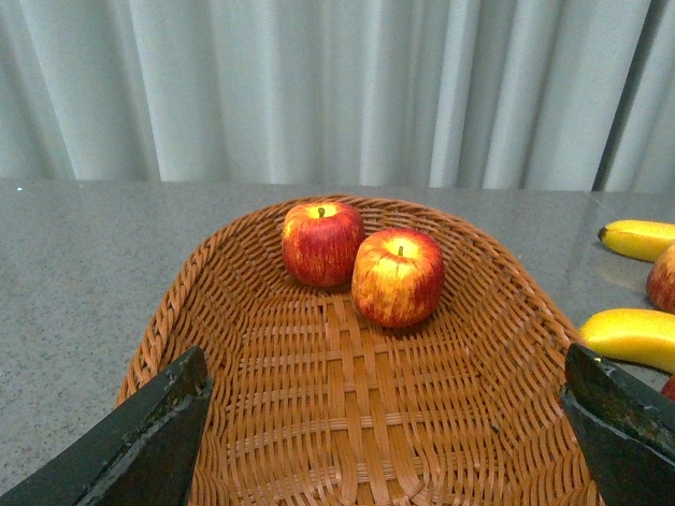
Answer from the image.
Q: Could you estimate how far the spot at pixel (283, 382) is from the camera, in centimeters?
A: 27.5 cm
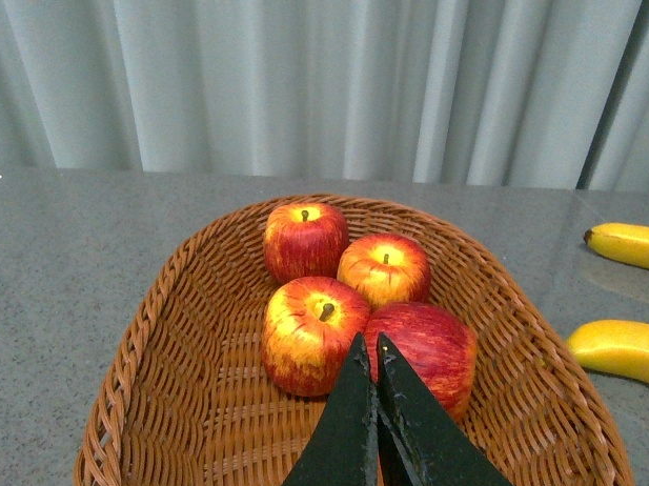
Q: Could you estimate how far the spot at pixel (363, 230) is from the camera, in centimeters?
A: 38.6 cm
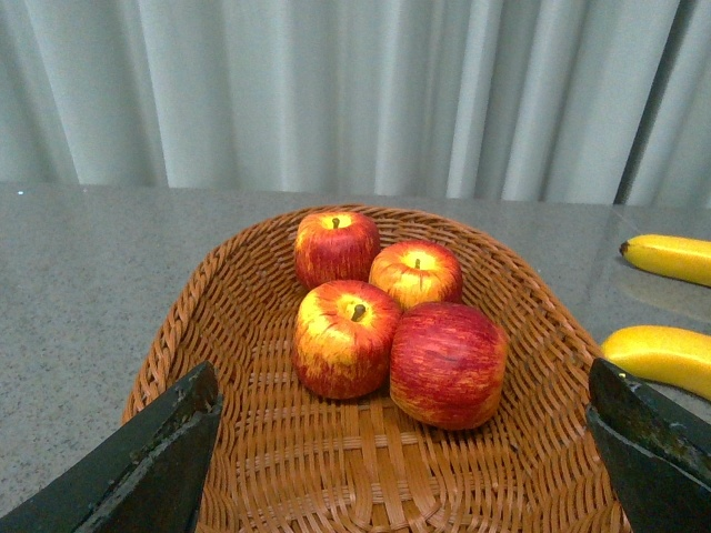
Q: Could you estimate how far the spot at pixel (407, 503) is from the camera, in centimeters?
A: 21.9 cm
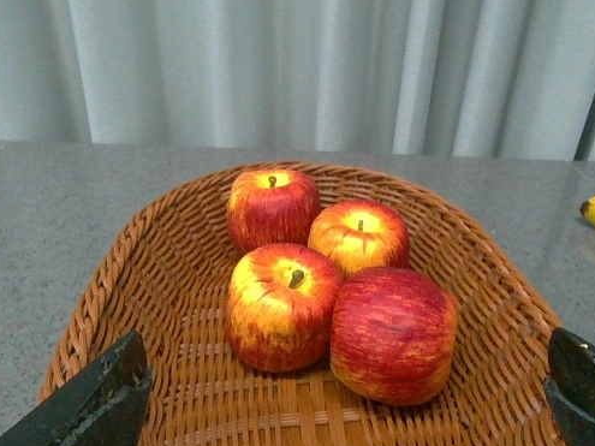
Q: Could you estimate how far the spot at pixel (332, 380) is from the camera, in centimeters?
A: 26.9 cm
